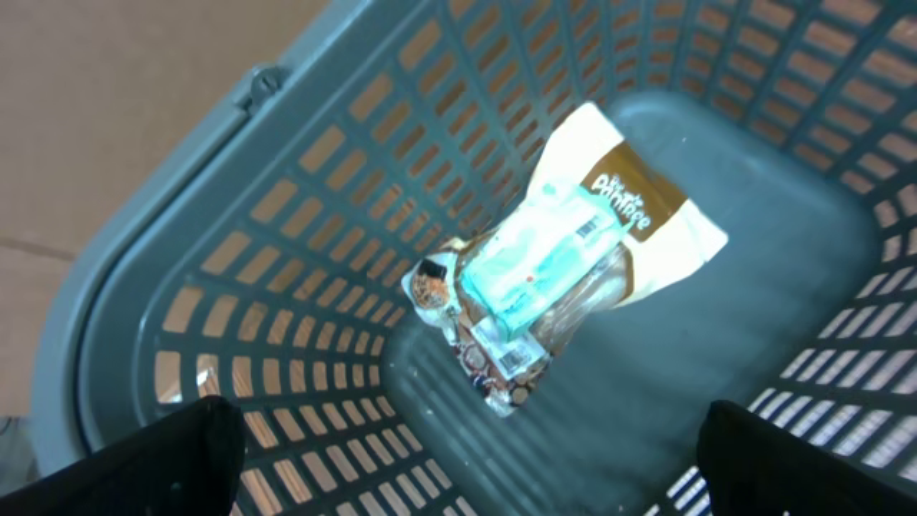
**Question:** Tell me whether the grey basket near [361, 156] sits left of the fingers. True or false?
**Answer:** True.

**Question:** to reach the snack packet near [606, 235] do the jaws go right? True or false?
**Answer:** True.

**Question:** Is the snack packet near [606, 235] beyond where the jaws end up after a 0.6 meters advance along their pointing direction? True or false?
**Answer:** False.

